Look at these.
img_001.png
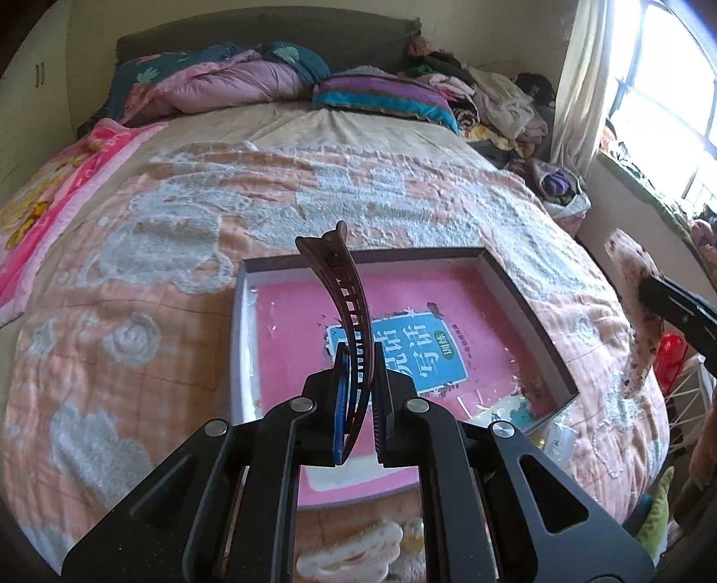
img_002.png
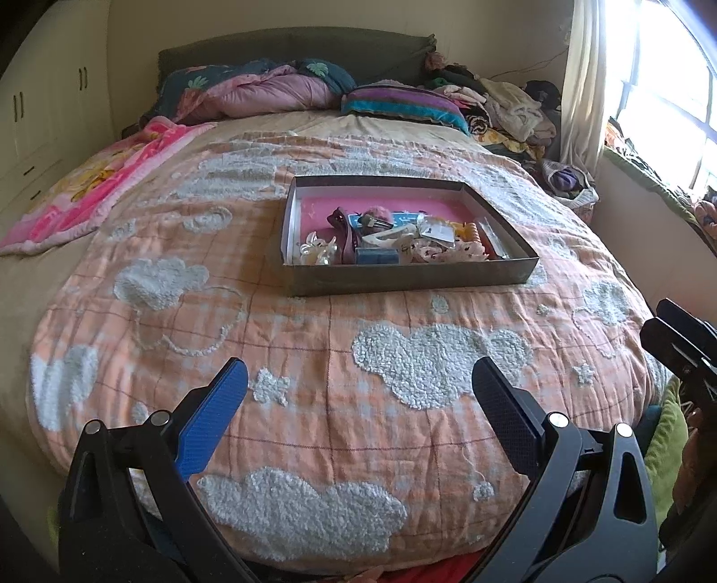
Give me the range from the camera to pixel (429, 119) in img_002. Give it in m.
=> approximately 1.082 m
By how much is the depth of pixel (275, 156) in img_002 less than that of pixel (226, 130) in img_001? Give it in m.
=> 0.104 m
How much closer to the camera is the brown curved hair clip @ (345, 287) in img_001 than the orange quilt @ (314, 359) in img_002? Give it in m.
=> 0.101 m
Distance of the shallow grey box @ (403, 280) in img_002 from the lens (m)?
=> approximately 0.273 m
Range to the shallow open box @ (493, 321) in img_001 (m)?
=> approximately 0.295 m
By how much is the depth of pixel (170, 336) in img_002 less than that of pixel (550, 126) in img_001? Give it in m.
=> 1.015 m
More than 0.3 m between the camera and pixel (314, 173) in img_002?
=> yes
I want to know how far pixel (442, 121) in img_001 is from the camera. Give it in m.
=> approximately 0.976 m
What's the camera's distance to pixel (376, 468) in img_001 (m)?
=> approximately 0.177 m
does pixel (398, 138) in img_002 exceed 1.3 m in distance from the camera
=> no
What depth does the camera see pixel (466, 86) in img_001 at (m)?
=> approximately 1.189 m
